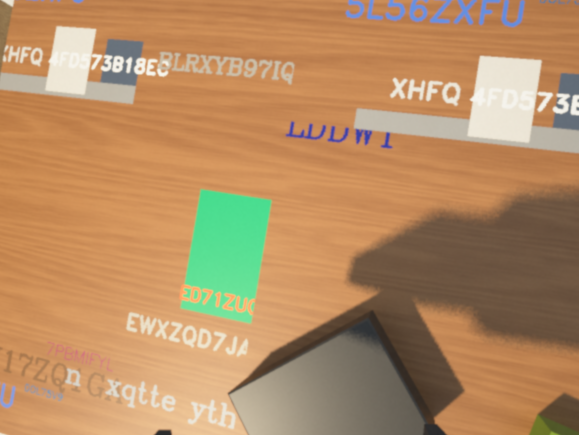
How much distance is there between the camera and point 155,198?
240 millimetres

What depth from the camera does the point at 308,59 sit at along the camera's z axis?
226 mm

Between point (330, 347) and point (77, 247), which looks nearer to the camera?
point (330, 347)

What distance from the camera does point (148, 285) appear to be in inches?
9.38

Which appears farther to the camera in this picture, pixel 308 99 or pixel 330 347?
pixel 308 99

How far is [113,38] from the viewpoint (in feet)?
0.827

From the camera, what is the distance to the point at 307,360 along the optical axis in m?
0.190

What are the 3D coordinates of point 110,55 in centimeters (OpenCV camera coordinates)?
(-9.4, -8.5, 25.2)

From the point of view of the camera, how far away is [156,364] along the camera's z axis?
0.769ft

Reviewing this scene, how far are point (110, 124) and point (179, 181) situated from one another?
0.050m

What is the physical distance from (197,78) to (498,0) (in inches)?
5.63

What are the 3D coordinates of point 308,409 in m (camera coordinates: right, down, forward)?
(0.008, 0.076, 0.189)

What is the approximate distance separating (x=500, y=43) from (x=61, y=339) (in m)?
0.255

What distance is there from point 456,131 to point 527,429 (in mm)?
127

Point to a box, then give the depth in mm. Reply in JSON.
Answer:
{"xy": [335, 399], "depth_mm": 187}

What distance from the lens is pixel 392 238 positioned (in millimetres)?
211

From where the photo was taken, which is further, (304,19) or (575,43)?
(304,19)

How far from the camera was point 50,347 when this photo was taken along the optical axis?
0.819 ft
